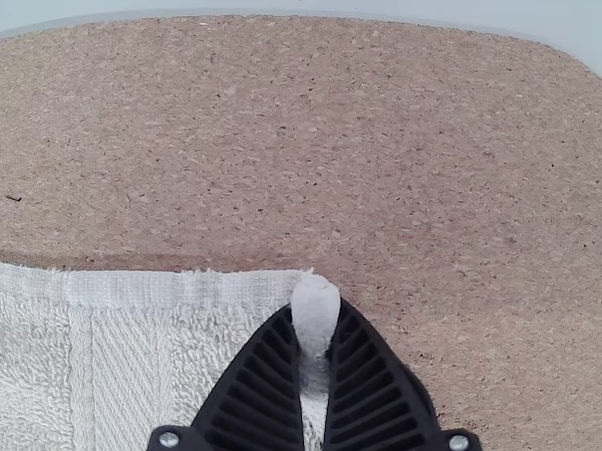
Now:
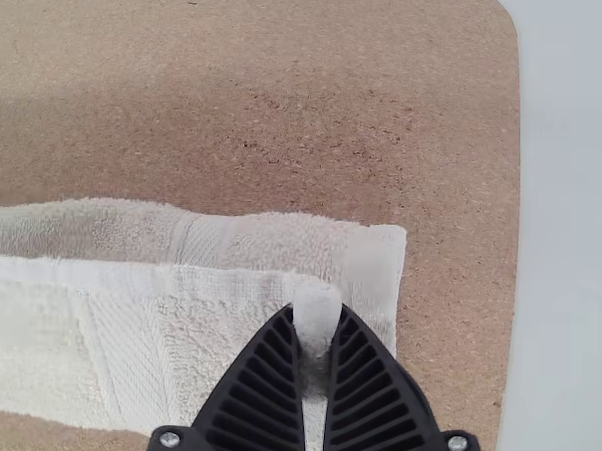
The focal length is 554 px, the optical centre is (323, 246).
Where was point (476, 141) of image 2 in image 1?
out of view
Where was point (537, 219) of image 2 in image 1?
out of view
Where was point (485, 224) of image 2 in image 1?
out of view
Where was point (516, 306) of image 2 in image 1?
out of view
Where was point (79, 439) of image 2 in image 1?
out of view
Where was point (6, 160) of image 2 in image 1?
out of view
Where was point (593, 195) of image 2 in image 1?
out of view
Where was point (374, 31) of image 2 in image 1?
[391, 238]
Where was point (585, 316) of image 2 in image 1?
out of view
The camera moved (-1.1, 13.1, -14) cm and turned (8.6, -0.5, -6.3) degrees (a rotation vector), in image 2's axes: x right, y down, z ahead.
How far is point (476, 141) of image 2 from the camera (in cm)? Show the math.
Match in image 1: out of view, so can't triangulate
Depth by eye: about 25.1 cm
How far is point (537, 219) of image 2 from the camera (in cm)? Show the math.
Match in image 1: out of view, so can't triangulate
Depth by eye: about 24.4 cm
